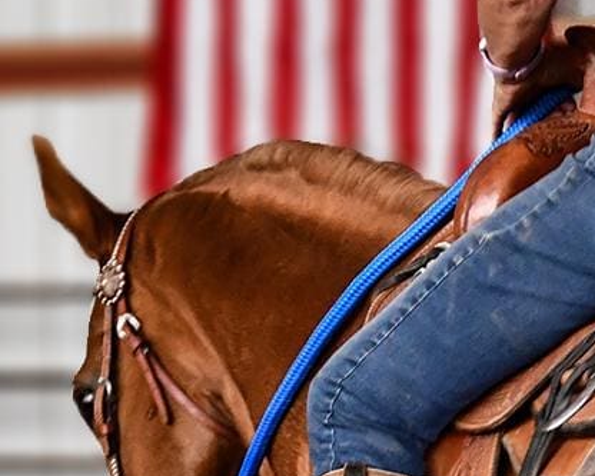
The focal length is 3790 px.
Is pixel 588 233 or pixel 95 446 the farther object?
pixel 95 446

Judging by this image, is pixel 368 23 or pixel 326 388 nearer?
pixel 326 388

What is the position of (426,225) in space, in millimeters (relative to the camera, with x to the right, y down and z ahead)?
(170, -17, 4984)

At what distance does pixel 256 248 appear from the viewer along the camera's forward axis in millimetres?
5549

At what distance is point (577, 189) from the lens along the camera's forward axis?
435 centimetres

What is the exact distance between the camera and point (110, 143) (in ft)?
50.4

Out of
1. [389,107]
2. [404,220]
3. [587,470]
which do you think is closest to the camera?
[587,470]

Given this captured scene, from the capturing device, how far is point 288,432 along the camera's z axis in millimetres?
5262

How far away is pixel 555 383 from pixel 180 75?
9668 mm

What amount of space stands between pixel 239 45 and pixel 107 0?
1.49 m

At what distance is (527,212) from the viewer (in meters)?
4.40

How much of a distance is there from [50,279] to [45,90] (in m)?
0.77

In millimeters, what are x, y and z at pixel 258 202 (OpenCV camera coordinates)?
(-58, -53, 5622)

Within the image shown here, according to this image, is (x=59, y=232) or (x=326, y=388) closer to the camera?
(x=326, y=388)

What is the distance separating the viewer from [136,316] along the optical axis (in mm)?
5813

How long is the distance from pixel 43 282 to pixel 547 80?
10586mm

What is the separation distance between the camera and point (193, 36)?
13906 mm

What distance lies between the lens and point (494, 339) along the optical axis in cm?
443

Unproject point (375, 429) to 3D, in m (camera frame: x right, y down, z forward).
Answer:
(0.09, 0.23, 4.52)

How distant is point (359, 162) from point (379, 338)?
3.58 ft

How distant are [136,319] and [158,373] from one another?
0.09 m

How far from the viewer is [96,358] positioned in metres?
5.95

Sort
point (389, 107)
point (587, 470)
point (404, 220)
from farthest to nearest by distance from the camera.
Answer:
1. point (389, 107)
2. point (404, 220)
3. point (587, 470)
